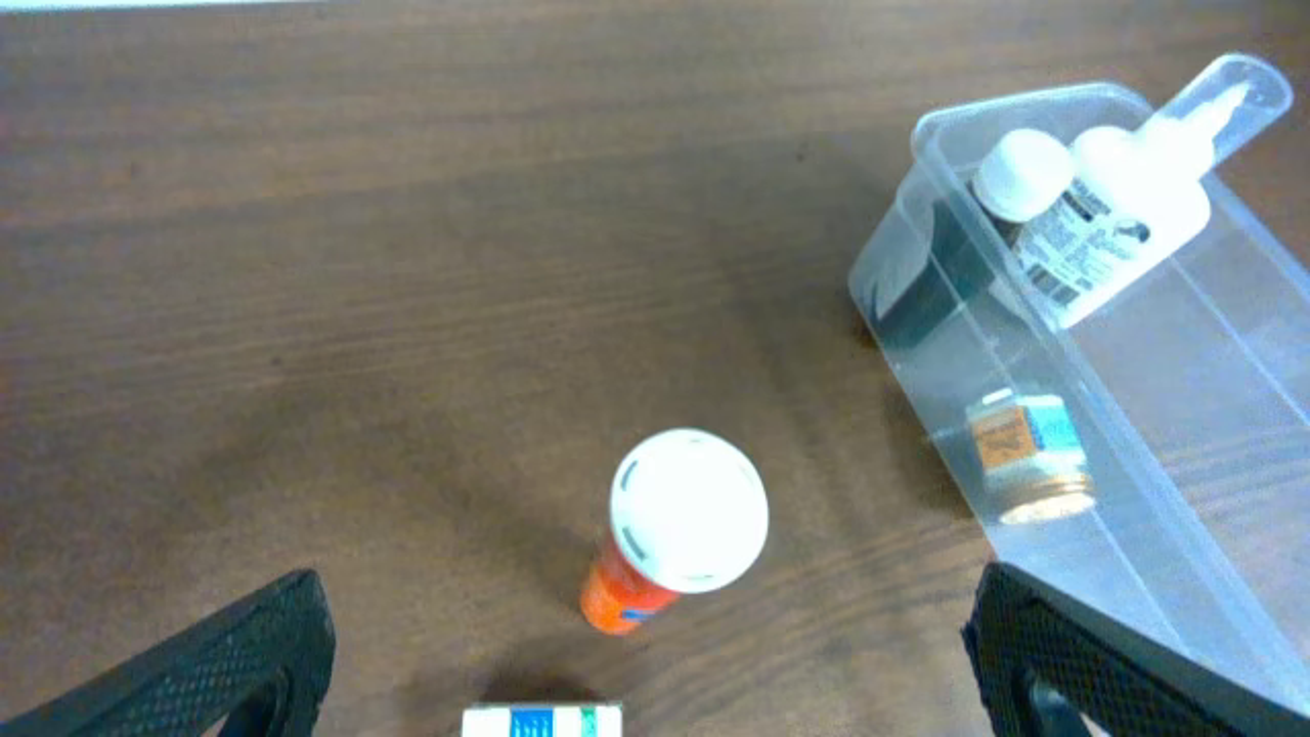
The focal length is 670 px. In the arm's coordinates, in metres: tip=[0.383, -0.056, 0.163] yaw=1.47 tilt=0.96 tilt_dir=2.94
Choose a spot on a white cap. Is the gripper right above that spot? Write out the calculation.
White cap: at (688, 504)
Spot straight below the gripper: (585, 682)
Error right in the image ≈ 0.012 m
Error up in the image ≈ 0.026 m
Image right, in the arm's axes = (cos(yaw), sin(yaw)) = (cos(1.47), sin(1.47)) = (0.101, 0.995)
Image up, in the arm's axes = (-sin(yaw), cos(yaw)) = (-0.995, 0.101)
Move = error right × image right + error up × image up = 0.012 × (0.101, 0.995) + 0.026 × (-0.995, 0.101) = (-0.025, 0.015) m
Goal = tip + move = (0.383, -0.056) + (-0.025, 0.015) = (0.358, -0.041) m
Distance to move = √((-0.025)² + 0.015²) = 0.029 m
Lined up (within 0.02 m)? 0.029 ≥ 0.02, so no
